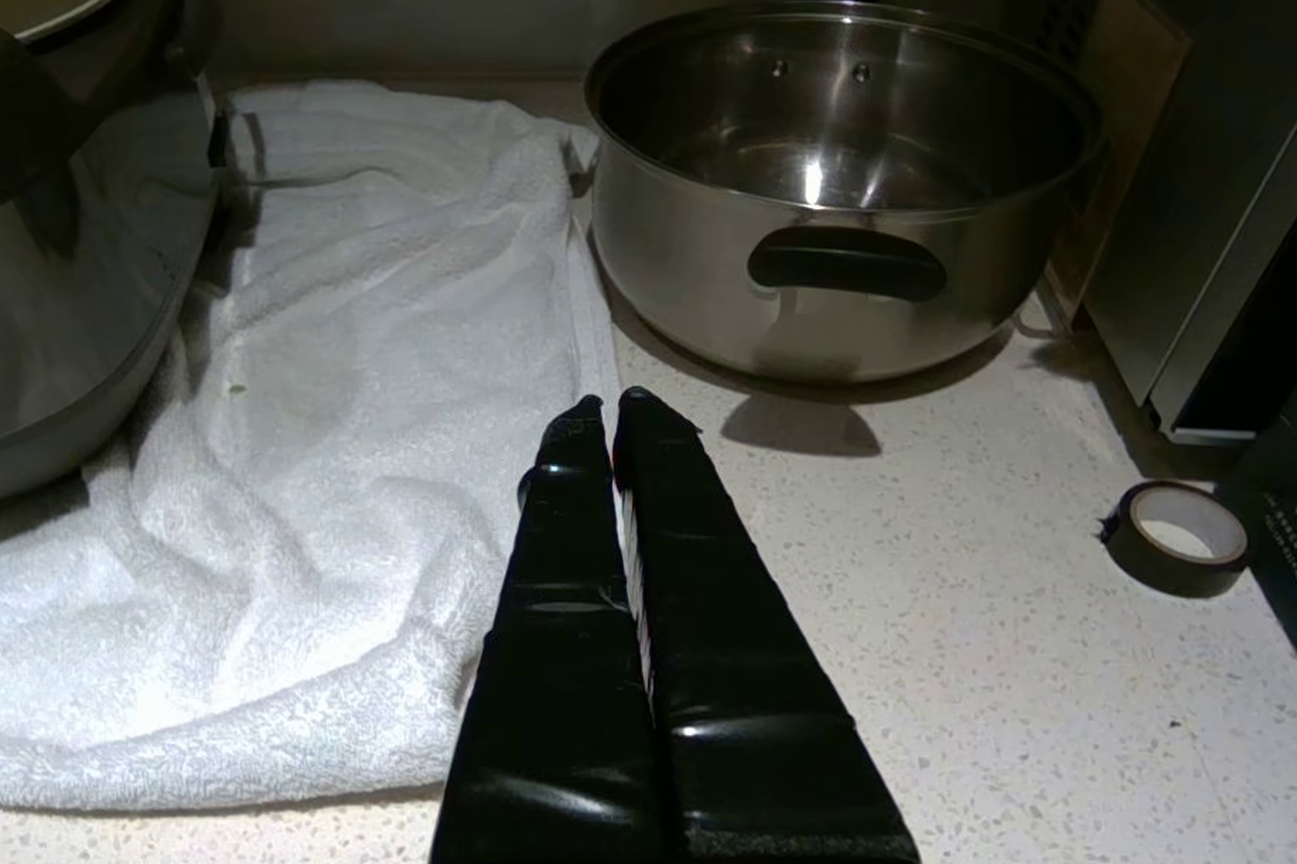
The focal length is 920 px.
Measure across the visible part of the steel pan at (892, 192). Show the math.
True span ≈ 21.8 cm
Edge pixels: (594, 192), (1065, 192)
Span in pixels = 1065 - 594 = 471 px
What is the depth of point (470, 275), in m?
0.54
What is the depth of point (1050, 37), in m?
0.54
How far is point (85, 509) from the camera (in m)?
0.41
